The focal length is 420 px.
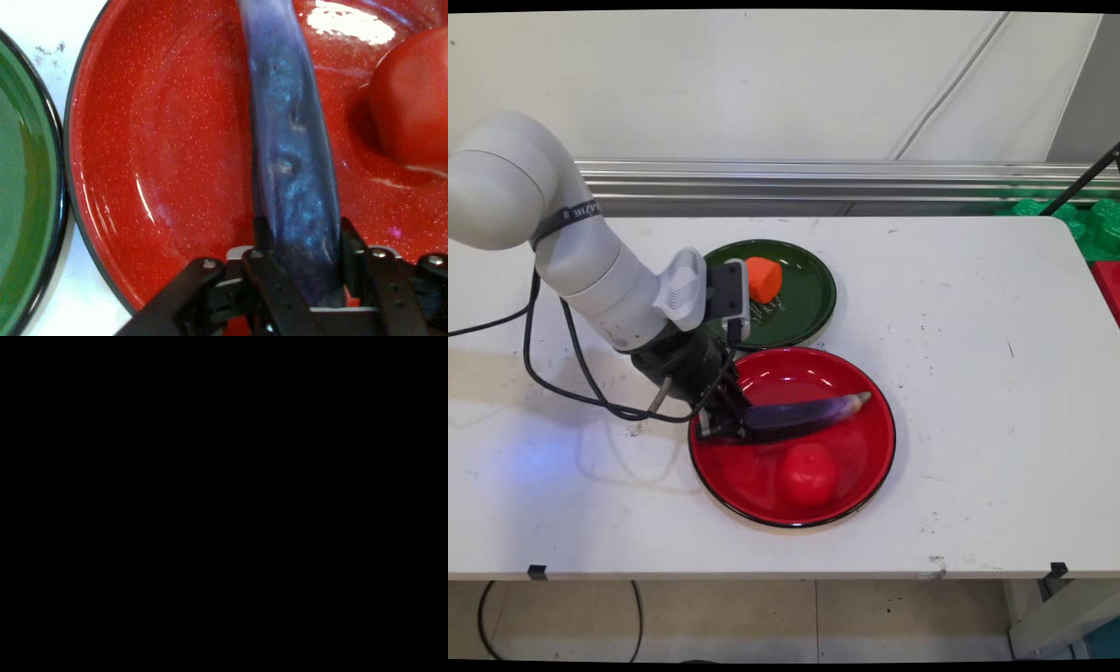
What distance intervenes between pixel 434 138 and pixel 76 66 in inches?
6.76

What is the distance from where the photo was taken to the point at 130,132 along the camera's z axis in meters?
0.230

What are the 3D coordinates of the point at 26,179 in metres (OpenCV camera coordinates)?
(-0.103, 0.006, 0.223)

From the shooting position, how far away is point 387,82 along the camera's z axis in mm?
203

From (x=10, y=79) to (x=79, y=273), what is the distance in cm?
10.8

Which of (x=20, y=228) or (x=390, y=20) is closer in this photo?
(x=20, y=228)

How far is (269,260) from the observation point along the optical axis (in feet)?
0.422

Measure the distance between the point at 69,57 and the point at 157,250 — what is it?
0.409 ft

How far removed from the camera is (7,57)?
21.6 centimetres

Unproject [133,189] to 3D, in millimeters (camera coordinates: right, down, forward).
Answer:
(-48, 12, 225)

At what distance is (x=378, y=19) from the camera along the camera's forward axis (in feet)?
0.819

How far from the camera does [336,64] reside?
9.65 inches

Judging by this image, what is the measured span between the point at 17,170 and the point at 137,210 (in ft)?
0.222

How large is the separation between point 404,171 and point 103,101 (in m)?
0.166

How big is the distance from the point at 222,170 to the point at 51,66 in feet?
0.385

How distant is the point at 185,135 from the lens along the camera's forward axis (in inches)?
9.31

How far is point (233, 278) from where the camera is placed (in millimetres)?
135

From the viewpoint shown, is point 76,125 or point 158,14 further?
point 158,14

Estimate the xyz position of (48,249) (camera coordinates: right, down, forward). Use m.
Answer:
(-0.083, 0.039, 0.202)

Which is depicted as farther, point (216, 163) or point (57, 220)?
point (216, 163)

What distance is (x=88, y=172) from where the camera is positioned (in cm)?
20.8
